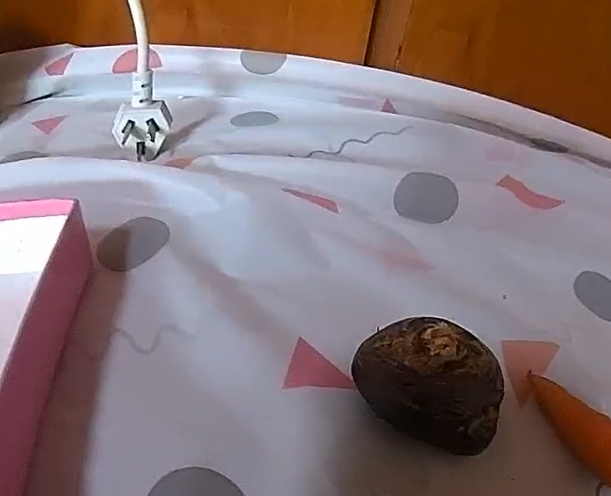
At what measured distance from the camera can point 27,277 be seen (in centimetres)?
18.5

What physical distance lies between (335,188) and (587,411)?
150 millimetres

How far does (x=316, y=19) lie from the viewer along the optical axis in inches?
14.29

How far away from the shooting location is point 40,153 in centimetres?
28.0

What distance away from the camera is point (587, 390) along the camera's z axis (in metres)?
0.17

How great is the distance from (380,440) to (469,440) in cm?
2.7

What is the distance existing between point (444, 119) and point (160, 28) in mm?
227

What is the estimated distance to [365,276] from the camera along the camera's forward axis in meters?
0.21

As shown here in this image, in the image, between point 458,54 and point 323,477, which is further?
point 458,54

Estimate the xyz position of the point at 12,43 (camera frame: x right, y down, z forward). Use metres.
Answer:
(-0.252, -0.198, 0.376)

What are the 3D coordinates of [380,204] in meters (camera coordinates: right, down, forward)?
(0.035, -0.021, 0.246)

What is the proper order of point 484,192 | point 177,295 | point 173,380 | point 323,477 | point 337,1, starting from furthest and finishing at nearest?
point 337,1 > point 484,192 > point 177,295 > point 173,380 > point 323,477

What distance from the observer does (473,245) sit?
239 mm

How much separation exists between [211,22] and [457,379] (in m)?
0.34

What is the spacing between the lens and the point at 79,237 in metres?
0.18

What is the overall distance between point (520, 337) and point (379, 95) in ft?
0.72

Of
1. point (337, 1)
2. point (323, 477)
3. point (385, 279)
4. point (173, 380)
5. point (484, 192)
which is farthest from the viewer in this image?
point (337, 1)

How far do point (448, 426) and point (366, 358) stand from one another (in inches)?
1.29

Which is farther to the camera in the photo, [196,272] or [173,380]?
[196,272]

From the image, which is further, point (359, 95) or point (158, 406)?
point (359, 95)

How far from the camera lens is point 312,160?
0.859ft

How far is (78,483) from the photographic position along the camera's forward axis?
0.395 feet

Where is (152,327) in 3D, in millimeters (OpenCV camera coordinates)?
(-53, 25, 170)
